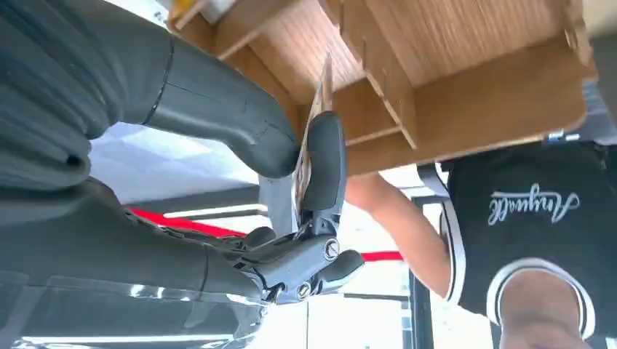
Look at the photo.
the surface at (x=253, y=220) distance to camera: 3.80m
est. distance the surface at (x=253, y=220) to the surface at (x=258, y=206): 0.20m
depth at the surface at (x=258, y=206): 3.76m
